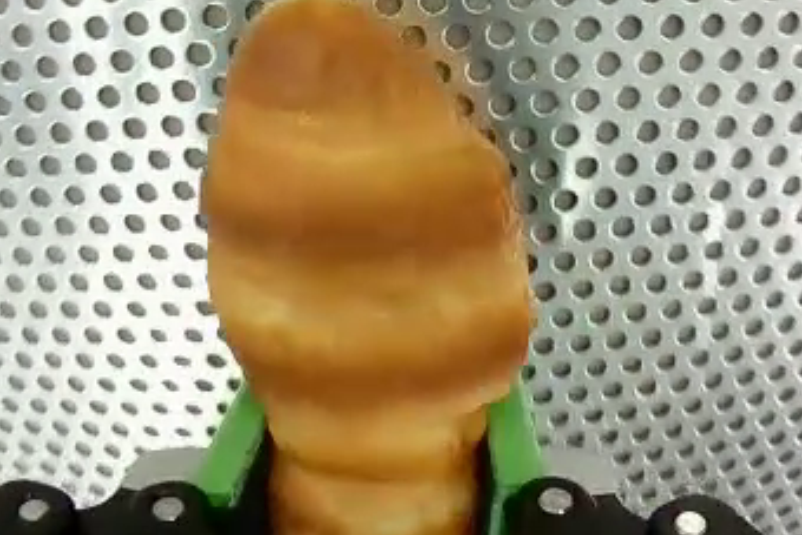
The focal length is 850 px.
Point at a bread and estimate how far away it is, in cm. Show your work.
Pixel: (369, 279)
Opposite edges: (233, 353), (526, 301)
Size in the image = √((526 − 233)² + (353 − 301)²) = 298 px
Physical size ≈ 4.3 cm
Depth = focal length × physical size / size in the image = 850 × 4.3 / 298 = 12.3 cm
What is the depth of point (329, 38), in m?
0.114
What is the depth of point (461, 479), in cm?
11.9
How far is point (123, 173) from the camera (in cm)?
16.8
